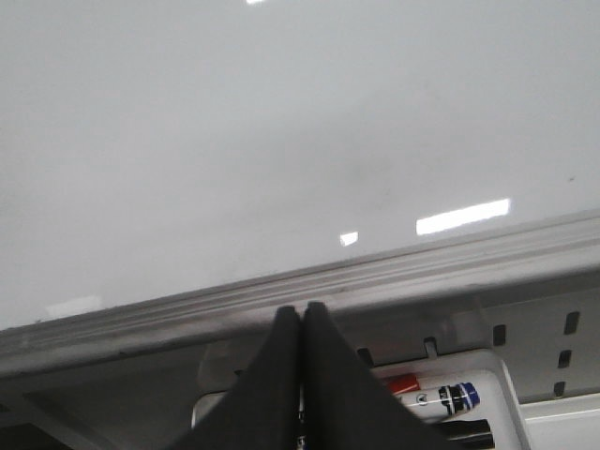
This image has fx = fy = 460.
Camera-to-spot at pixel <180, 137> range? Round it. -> 7 in
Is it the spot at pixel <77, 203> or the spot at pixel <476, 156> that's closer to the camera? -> the spot at pixel <476, 156>
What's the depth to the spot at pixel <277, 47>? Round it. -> 7 in
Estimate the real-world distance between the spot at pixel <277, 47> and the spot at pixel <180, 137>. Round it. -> 2 in
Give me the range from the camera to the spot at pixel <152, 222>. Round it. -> 7 in
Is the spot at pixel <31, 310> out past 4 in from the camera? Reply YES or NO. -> YES
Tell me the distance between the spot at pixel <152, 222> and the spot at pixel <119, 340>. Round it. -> 2 in
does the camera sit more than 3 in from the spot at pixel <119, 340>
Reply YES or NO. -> YES
